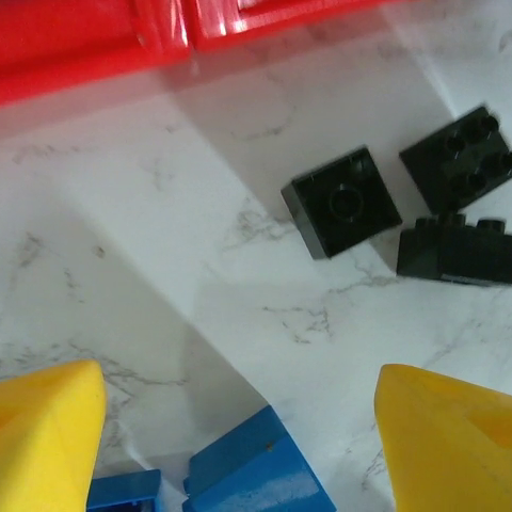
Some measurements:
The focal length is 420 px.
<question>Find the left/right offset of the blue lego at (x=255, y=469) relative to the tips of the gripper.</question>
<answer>About 0.5 centimeters right.</answer>
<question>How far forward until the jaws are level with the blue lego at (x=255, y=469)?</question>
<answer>Around 1.4 centimeters to go.</answer>
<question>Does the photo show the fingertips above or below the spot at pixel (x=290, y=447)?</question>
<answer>The fingertips appear above the spot at pixel (x=290, y=447) in the photo.</answer>
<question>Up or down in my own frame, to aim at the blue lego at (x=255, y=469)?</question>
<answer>That's a move down.</answer>
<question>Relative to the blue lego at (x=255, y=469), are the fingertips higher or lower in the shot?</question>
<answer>In the shot, the fingertips appear higher than the blue lego at (x=255, y=469).</answer>
